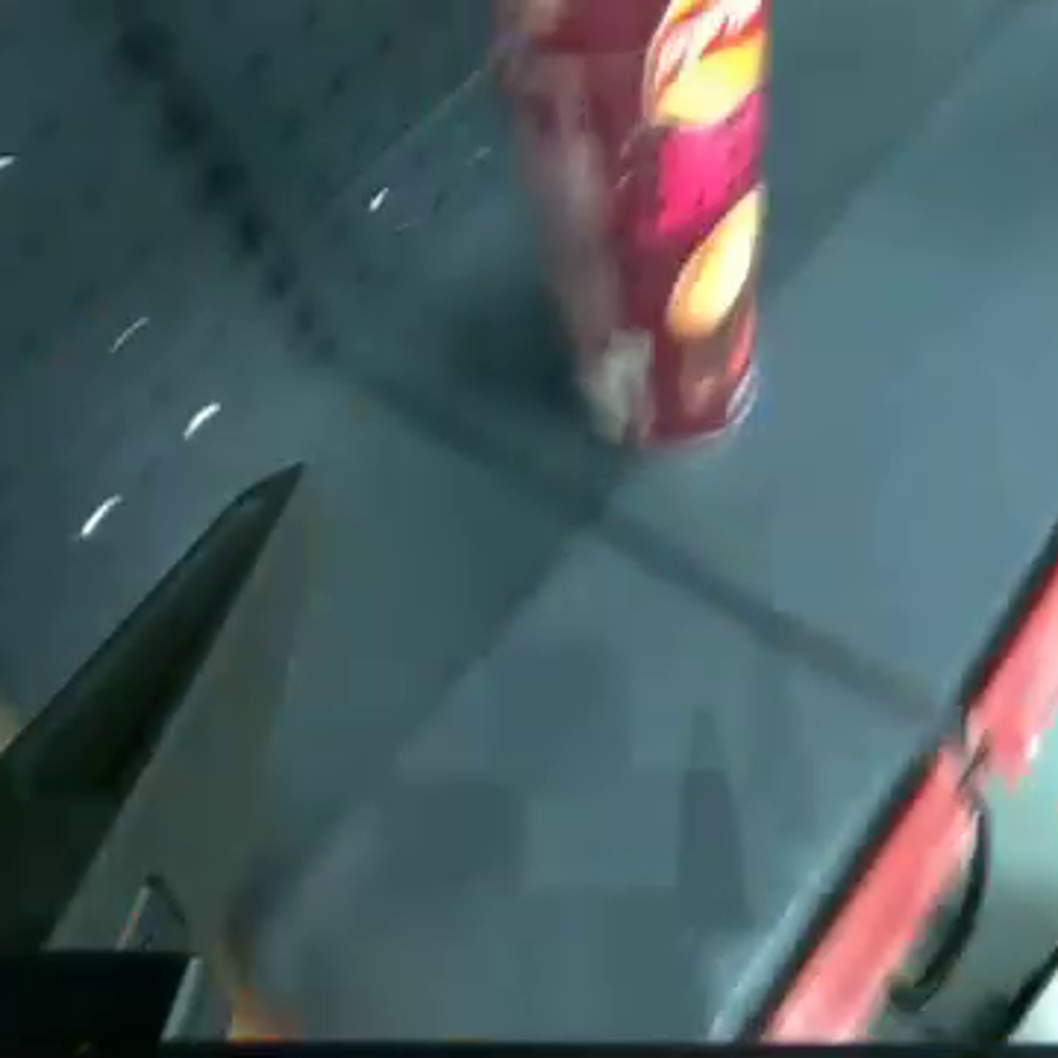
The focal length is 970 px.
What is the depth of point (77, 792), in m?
0.079
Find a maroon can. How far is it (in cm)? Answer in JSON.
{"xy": [636, 72], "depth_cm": 22.1}
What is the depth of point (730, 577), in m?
0.334
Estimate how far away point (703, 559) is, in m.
0.338
